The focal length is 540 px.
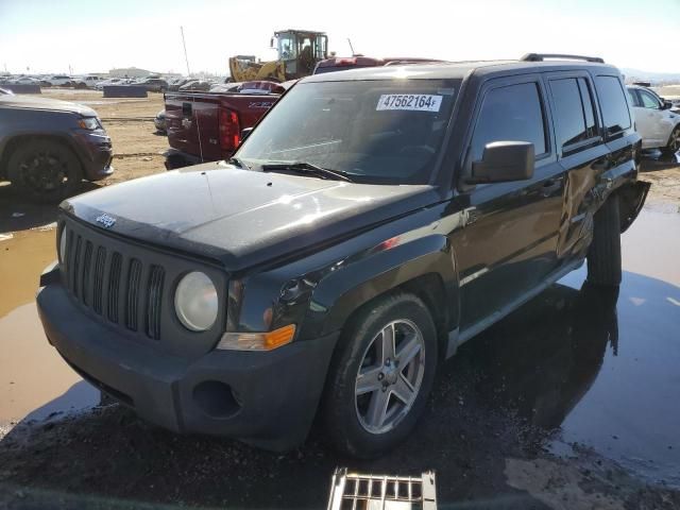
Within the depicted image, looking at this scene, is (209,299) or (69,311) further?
(69,311)

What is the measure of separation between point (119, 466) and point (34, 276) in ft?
10.4

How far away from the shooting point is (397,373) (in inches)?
105

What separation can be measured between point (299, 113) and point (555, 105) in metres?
1.81

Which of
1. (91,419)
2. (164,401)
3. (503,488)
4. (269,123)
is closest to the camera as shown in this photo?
(164,401)

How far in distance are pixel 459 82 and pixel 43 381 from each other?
3105mm

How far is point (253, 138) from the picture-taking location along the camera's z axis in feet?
12.6

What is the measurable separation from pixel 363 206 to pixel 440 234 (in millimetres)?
463

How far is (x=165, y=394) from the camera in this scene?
2.04 m

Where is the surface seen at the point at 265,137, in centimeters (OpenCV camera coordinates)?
(-52, -82, 374)

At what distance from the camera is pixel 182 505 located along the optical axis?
236 centimetres

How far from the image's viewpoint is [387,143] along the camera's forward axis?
3084 millimetres

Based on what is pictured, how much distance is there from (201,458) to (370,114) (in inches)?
84.5

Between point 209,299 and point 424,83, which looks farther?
point 424,83

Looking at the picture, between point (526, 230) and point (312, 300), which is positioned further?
point (526, 230)

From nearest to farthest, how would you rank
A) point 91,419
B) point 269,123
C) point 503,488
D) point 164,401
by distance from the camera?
point 164,401
point 503,488
point 91,419
point 269,123

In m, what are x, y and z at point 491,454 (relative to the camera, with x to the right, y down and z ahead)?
(0.77, 1.01, 2.73)

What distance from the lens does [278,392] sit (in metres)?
2.06

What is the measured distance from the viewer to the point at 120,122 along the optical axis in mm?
21000

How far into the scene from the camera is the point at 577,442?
288 cm

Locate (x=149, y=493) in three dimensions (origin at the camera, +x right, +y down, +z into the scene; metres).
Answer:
(-0.86, 1.07, 2.41)

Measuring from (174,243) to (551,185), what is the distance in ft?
8.42

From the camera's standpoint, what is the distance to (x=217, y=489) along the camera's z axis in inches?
96.9
